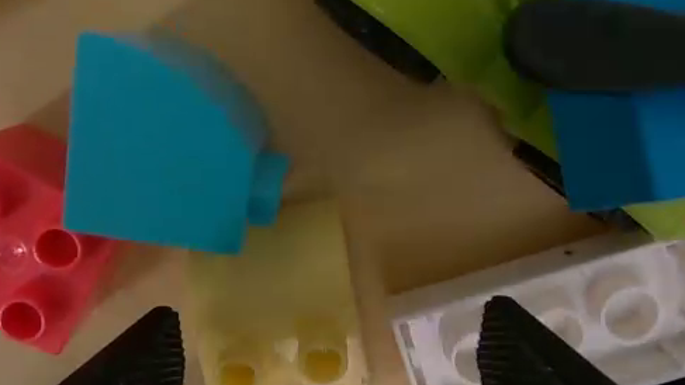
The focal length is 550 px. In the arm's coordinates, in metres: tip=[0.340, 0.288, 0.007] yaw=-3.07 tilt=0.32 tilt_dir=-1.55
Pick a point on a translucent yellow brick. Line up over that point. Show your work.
Translucent yellow brick: pixel (280, 339)
Spot straight below the gripper: (330, 299)
Offset right in the image ≈ -0.010 m
Offset up in the image ≈ -0.007 m
Image right, in the arm's axes = (cos(yaw), sin(yaw)) = (cos(-3.07), sin(-3.07)) = (-0.997, -0.072)
Image up, in the arm's axes = (-sin(yaw), cos(yaw)) = (0.072, -0.997)
Move = offset right · image right + offset up · image up = -0.010 · (-0.997, -0.072) + (-0.007) · (0.072, -0.997) = (0.009, 0.008) m
Goal = tip + move = (0.340, 0.288) + (0.009, 0.008) = (0.349, 0.296) m
Distance to move = √(0.009² + 0.008²) = 0.012 m
Already lined up (within 0.02 m)? 0.012 < 0.02, so yes
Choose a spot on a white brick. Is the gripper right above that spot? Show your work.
White brick: pixel (570, 318)
Spot straight below the gripper: (330, 299)
Offset right in the image ≈ 0.052 m
Offset up in the image ≈ -0.009 m
Image right, in the arm's axes = (cos(yaw), sin(yaw)) = (cos(-3.07), sin(-3.07)) = (-0.997, -0.072)
Image up, in the arm's axes = (-sin(yaw), cos(yaw)) = (0.072, -0.997)
Move = offset right · image right + offset up · image up = 0.052 · (-0.997, -0.072) + (-0.009) · (0.072, -0.997) = (-0.052, 0.005) m
Goal = tip + move = (0.340, 0.288) + (-0.052, 0.005) = (0.288, 0.293) m
Distance to move = √((-0.052)² + 0.005²) = 0.052 m
Lined up (within 0.02 m)? 0.052 ≥ 0.02, so no
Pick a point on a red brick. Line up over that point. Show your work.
Red brick: pixel (7, 240)
Spot straight below the gripper: (330, 299)
Offset right in the image ≈ -0.061 m
Offset up in the image ≈ 0.013 m
Image right, in the arm's axes = (cos(yaw), sin(yaw)) = (cos(-3.07), sin(-3.07)) = (-0.997, -0.072)
Image up, in the arm's axes = (-sin(yaw), cos(yaw)) = (0.072, -0.997)
Move = offset right · image right + offset up · image up = -0.061 · (-0.997, -0.072) + 0.013 · (0.072, -0.997) = (0.062, -0.009) m
Goal = tip + move = (0.340, 0.288) + (0.062, -0.009) = (0.402, 0.279) m
Distance to move = √(0.062² + (-0.009)²) = 0.063 m
Already lined up (within 0.02 m)? 0.063 ≥ 0.02, so no
